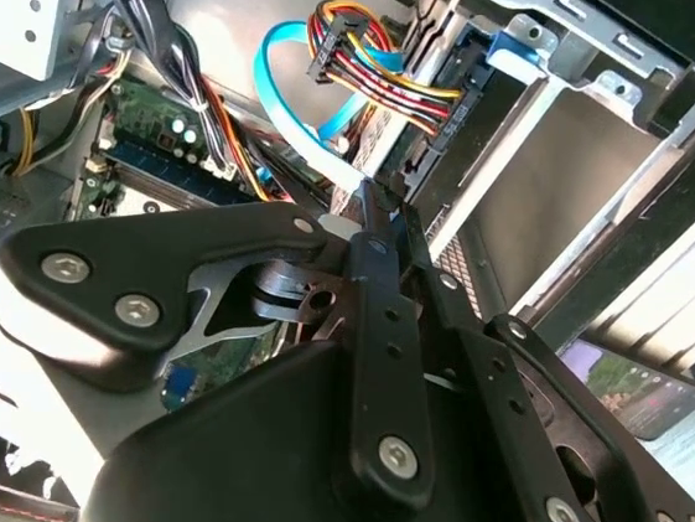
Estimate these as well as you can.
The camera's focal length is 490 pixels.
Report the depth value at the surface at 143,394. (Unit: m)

0.072 m.

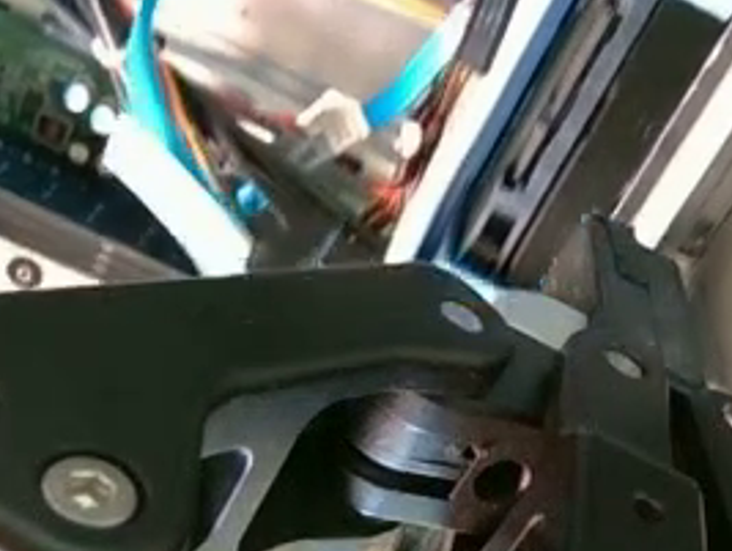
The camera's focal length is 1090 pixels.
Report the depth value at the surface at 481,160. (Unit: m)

0.210 m.

